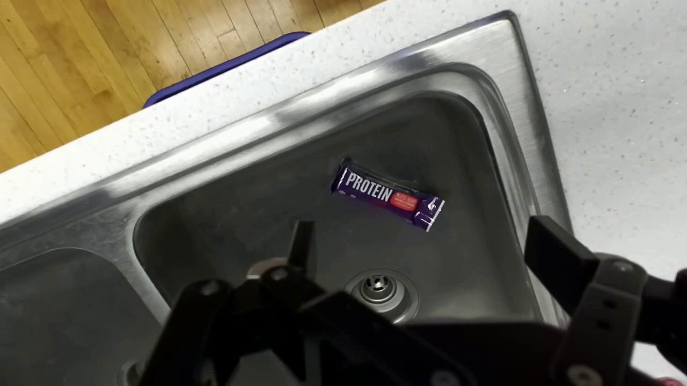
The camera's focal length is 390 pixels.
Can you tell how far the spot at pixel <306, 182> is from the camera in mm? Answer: The depth is 495 mm.
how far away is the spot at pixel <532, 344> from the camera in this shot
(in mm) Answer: Close to 90 mm.
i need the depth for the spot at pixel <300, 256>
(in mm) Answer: Close to 129 mm.
